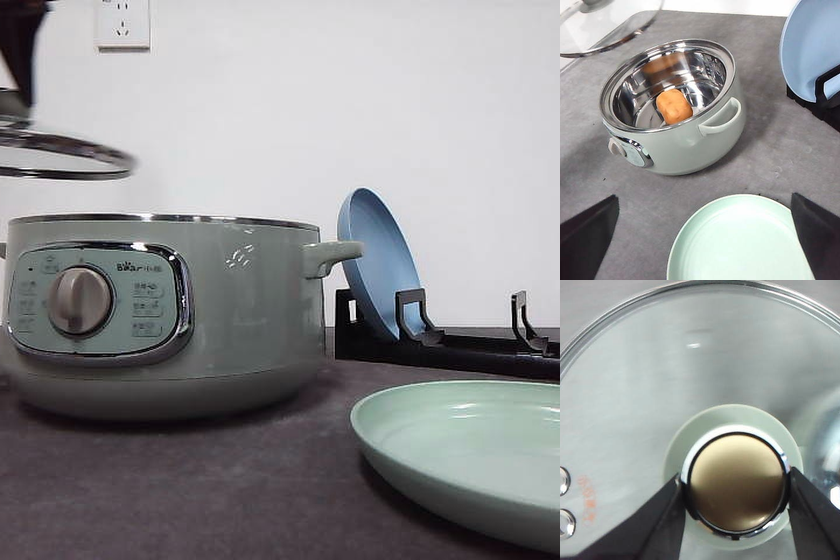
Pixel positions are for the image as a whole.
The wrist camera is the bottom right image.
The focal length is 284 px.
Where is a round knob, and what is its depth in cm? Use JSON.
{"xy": [737, 484], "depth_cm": 9.3}
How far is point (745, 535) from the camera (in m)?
0.090
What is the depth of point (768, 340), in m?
0.407
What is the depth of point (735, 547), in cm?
10.0
